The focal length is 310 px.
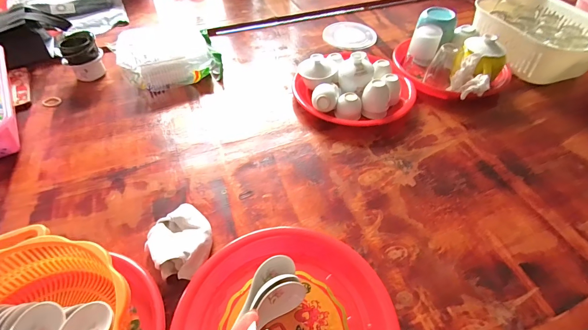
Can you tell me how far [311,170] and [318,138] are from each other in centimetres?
8.4

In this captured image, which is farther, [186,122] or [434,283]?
[186,122]

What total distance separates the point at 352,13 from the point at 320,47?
229mm

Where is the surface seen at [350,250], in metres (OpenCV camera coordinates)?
(0.078, 0.117, 0.422)

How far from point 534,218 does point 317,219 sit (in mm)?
335

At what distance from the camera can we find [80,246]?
0.368 metres

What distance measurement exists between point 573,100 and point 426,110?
0.406m

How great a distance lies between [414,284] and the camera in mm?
415

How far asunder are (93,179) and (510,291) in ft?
2.161

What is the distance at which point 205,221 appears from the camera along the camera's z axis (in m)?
0.456

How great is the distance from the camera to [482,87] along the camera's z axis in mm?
607

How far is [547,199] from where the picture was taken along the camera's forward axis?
497 mm

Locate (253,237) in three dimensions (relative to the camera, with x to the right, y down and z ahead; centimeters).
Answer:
(-5.8, 10.3, 43.8)

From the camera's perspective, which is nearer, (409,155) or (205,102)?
(409,155)

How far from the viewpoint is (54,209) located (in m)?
0.489

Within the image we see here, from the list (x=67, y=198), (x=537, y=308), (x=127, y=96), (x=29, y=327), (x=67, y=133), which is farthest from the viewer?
(x=127, y=96)

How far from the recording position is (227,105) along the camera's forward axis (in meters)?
0.685

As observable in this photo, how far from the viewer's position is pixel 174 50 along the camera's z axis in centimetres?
69.7

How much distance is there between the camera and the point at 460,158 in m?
0.559

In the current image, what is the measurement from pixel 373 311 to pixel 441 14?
2.097 ft

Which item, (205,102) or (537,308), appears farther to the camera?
(205,102)

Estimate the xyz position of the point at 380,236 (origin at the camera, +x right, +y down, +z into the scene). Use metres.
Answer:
(0.129, 0.106, 0.459)

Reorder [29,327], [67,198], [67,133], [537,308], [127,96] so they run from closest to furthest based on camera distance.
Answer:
1. [29,327]
2. [537,308]
3. [67,198]
4. [67,133]
5. [127,96]
